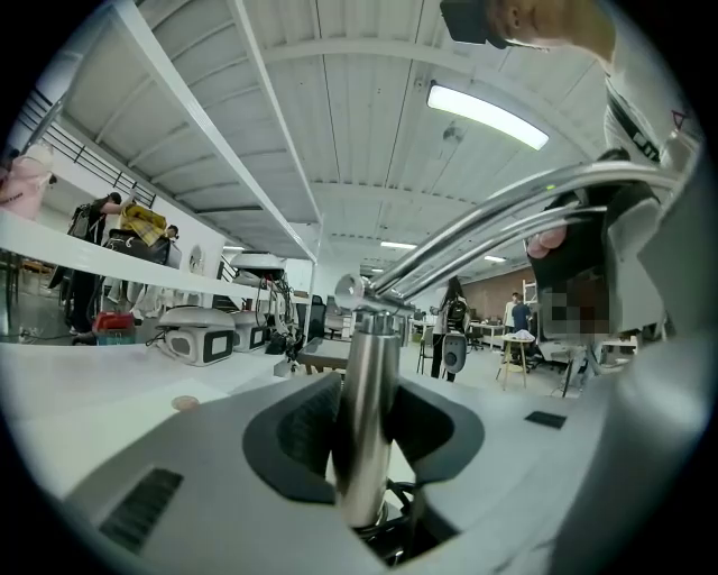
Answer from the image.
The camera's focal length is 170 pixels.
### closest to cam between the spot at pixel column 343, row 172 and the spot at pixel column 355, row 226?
spot at pixel column 343, row 172

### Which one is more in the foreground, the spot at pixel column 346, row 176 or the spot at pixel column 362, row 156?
spot at pixel column 362, row 156

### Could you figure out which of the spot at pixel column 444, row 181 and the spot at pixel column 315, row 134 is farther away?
spot at pixel column 444, row 181

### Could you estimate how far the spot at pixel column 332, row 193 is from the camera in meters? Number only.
2.40

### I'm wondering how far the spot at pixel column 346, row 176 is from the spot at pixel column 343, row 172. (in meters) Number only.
0.09

